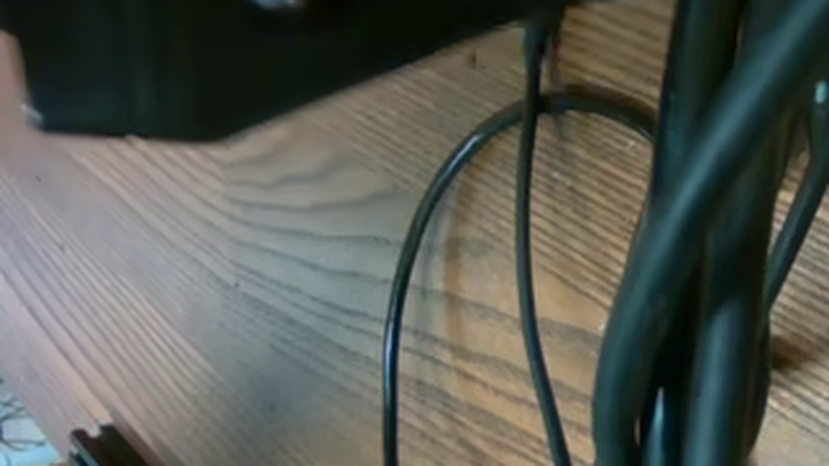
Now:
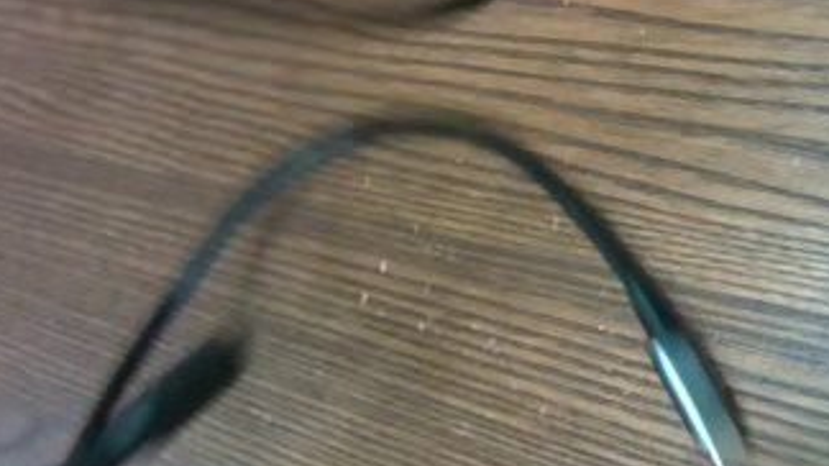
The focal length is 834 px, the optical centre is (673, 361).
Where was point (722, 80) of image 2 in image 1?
out of view
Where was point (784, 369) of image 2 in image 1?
out of view
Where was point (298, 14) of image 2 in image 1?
out of view
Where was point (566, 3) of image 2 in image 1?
out of view
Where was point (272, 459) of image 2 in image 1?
[566, 226]
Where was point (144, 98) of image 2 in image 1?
out of view
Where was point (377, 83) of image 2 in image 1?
out of view
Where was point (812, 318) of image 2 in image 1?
out of view
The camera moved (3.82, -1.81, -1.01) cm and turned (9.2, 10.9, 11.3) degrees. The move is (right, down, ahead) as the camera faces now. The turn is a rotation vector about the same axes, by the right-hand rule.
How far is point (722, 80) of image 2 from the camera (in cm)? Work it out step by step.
Same point in image 1: out of view, so can't triangulate
Estimated depth ≈ 17.8 cm
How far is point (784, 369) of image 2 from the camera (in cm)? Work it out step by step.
Same point in image 1: out of view, so can't triangulate
Estimated depth ≈ 17.8 cm
